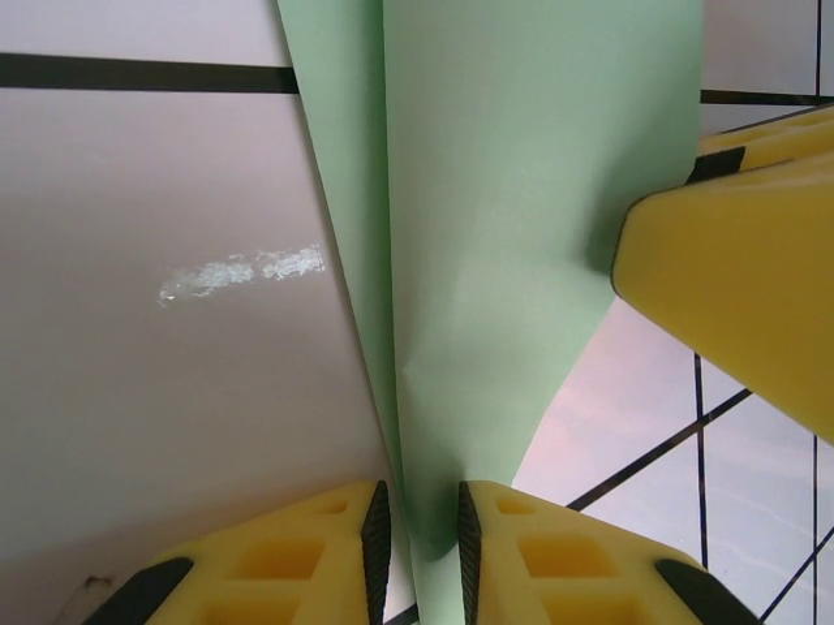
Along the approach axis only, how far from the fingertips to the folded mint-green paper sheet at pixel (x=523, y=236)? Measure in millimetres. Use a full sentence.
Along the gripper's pointing direction, the folded mint-green paper sheet at pixel (x=523, y=236) lies ahead of the fingertips by 19 millimetres.
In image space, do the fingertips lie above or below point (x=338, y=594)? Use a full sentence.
In the camera image, the fingertips are above point (x=338, y=594).
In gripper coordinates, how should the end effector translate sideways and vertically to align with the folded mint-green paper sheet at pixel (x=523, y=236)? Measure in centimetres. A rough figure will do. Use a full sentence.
The in-plane displacement from the gripper axis to the folded mint-green paper sheet at pixel (x=523, y=236) amounts to 2 centimetres to the right and 4 centimetres up.
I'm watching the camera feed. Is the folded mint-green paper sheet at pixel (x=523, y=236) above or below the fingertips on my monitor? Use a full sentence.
The folded mint-green paper sheet at pixel (x=523, y=236) appears above the fingertips in the frame.
